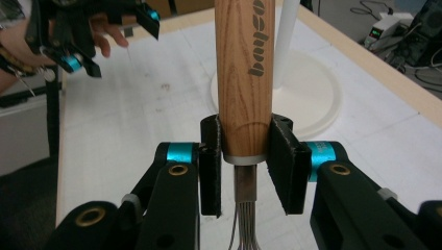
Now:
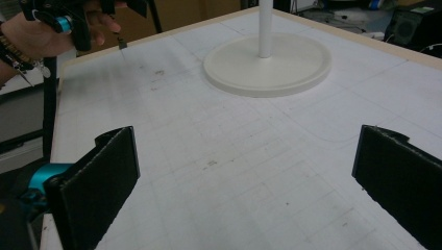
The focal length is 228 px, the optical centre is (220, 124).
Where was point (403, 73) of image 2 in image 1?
[410, 131]
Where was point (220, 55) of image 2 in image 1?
hidden
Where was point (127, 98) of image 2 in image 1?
[132, 118]
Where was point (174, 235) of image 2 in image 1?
out of view
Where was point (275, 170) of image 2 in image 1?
[266, 237]
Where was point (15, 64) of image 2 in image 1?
[17, 73]
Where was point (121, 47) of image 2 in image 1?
[127, 39]
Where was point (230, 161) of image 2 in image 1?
[226, 219]
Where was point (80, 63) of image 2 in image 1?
hidden
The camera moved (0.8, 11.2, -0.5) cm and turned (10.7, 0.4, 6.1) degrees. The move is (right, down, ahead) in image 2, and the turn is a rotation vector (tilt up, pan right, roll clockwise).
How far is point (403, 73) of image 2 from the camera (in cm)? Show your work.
Same point in image 1: (410, 131)
Lens distortion: small
With the camera's turn undone = (410, 131) rotated by (-10.7, -0.4, -6.1) degrees = (412, 153)
Shift in y = 153 - 73 = 80 px
Pixels from centre = 153 - 124 = 29 px
Depth = (focal length · move down - pixels from centre · move ahead) / shift = (228 · 11.2 - 29 · (-0.5)) / 80 = (2553.6 - (-14.5)) / 80 = 2568.1 / 80 = 32.1 cm
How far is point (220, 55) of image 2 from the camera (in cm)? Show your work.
Same point in image 1: hidden, so can't triangulate
Depth ≈ 40.5 cm
